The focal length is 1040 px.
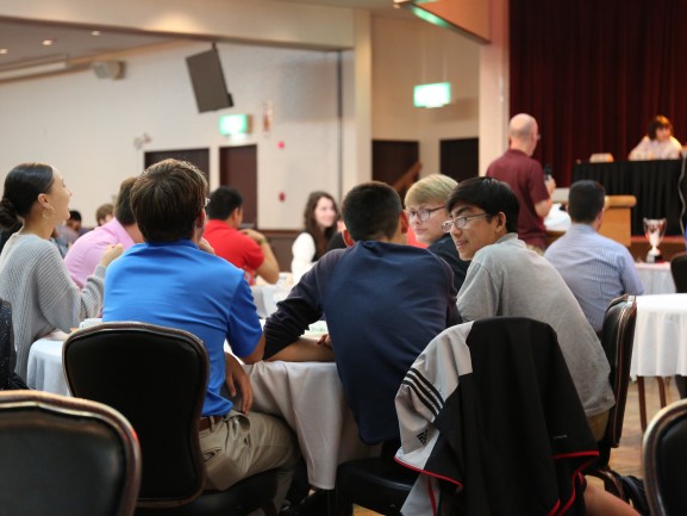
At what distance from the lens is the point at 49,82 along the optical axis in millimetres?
18518

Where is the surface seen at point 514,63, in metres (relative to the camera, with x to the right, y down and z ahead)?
(2.00, -2.27, 12.18)

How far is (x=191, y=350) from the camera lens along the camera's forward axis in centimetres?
247

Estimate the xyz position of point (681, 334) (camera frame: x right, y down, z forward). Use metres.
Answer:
(1.50, 0.34, 4.64)

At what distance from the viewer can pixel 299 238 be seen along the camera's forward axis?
7025 mm

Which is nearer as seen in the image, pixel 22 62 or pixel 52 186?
pixel 52 186

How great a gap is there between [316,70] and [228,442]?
38.6 feet

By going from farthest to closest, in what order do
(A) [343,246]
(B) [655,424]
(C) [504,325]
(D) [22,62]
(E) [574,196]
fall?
(D) [22,62] > (A) [343,246] > (E) [574,196] > (C) [504,325] > (B) [655,424]

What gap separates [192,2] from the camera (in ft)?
39.9

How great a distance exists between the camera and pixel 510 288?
3202 millimetres

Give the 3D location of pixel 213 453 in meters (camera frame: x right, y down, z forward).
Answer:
(-0.34, 0.51, 2.70)

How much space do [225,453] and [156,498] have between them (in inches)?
8.7

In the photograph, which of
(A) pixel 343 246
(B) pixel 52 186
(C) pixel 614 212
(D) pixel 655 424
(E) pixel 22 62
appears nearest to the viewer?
(D) pixel 655 424

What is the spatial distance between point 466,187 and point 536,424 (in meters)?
1.10

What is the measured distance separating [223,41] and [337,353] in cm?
1041

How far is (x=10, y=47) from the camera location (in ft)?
53.9

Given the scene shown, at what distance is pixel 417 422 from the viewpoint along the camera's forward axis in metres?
2.61

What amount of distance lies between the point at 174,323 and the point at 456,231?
3.69ft

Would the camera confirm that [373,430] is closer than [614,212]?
Yes

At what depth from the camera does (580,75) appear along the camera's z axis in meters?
12.8

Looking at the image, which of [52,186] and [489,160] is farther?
[489,160]

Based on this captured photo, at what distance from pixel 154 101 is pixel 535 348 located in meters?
14.5

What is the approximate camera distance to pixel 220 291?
8.98 feet
